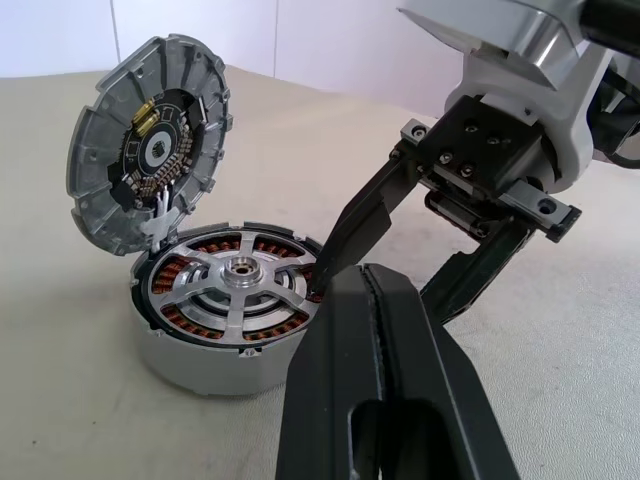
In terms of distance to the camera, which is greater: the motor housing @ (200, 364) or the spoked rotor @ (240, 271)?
spoked rotor
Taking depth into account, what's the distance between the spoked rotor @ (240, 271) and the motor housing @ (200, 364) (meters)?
0.044
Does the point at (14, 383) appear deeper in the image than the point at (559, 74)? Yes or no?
Yes
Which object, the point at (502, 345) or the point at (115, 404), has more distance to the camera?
point at (502, 345)
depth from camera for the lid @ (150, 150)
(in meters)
0.146
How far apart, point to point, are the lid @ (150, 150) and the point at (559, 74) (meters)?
0.141
